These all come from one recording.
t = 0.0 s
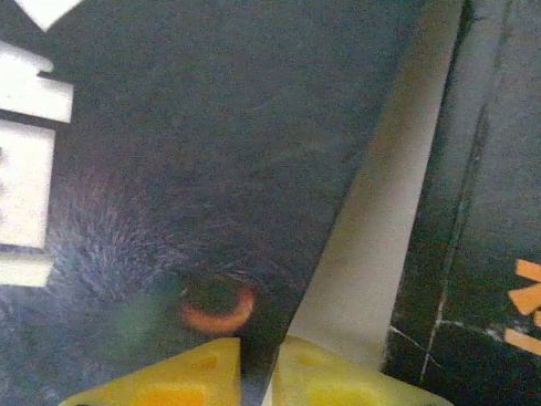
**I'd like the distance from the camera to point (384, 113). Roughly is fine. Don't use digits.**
Eight centimetres.

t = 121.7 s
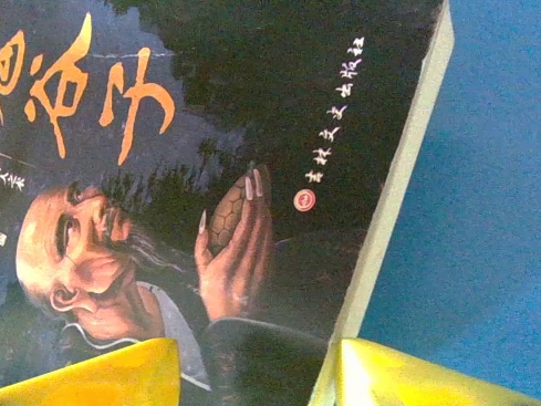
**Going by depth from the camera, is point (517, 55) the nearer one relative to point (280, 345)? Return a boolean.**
False

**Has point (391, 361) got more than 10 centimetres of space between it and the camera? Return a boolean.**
False

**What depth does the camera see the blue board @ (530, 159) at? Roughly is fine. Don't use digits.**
Twelve centimetres.

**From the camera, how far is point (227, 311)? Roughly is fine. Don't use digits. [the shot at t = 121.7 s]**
Ten centimetres.

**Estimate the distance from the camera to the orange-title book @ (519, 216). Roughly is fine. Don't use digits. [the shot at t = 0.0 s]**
Six centimetres.

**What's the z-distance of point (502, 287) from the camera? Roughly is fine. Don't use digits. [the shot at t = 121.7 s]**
Twelve centimetres.

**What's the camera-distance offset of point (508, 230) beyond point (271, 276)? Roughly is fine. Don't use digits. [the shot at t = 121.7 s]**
Two centimetres.

